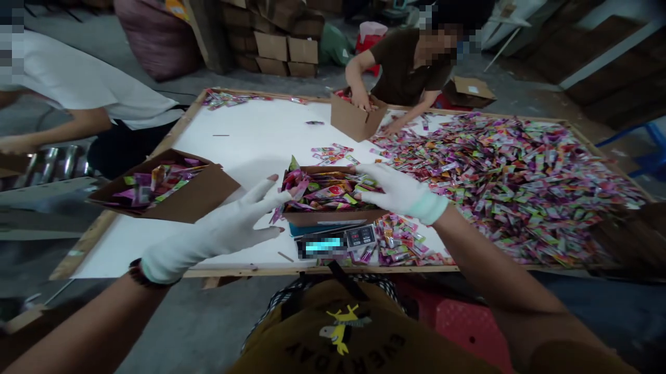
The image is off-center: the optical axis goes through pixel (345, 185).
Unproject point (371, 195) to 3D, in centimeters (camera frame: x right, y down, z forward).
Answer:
(4.2, 2.1, 26.4)

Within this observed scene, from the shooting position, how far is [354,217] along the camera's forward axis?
441mm

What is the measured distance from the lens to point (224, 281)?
1.801 ft

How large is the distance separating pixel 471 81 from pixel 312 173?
69.99 inches

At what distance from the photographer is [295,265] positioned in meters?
0.556

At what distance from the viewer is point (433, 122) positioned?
1077 mm

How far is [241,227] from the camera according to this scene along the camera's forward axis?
0.209 meters

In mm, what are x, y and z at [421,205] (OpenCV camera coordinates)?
(102, 35, 222)

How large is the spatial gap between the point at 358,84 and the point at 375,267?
98.8 centimetres

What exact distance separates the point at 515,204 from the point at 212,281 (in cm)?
121.8

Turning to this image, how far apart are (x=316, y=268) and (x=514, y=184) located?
0.968 meters

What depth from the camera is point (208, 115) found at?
0.877 meters

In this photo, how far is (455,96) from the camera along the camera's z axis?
134.7 cm

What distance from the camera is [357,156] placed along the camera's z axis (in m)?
0.850

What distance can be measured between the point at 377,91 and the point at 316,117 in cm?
48.2

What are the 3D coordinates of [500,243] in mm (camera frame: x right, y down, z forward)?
(648, 320, 688)

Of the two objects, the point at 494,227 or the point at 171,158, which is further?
the point at 494,227

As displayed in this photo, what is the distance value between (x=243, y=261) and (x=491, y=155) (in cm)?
112.8

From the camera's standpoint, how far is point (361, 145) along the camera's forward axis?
2.933 ft
